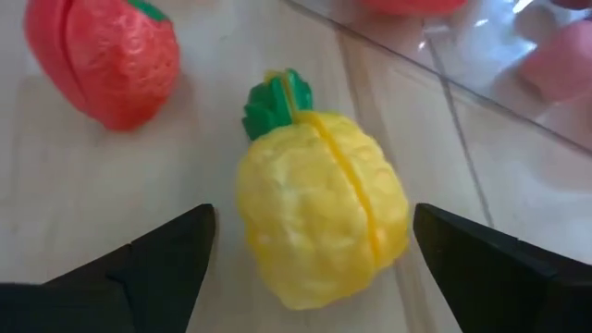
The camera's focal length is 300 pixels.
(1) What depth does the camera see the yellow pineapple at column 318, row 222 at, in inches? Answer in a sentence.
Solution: The distance from the camera to the yellow pineapple at column 318, row 222 is 2.8 inches.
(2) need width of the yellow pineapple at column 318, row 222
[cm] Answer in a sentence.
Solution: The yellow pineapple at column 318, row 222 is approximately 4.3 centimetres in width.
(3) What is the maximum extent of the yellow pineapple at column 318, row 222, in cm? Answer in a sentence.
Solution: Based on the photo, the length of the yellow pineapple at column 318, row 222 is estimated at 7.1 centimetres.
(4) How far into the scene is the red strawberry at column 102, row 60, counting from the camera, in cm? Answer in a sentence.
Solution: The estimated depth of the red strawberry at column 102, row 60 from the camera is 8.7 centimetres.
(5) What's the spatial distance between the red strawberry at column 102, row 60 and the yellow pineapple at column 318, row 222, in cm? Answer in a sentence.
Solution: The actual distance between the red strawberry at column 102, row 60 and the yellow pineapple at column 318, row 222 is close to 7.8 centimetres.
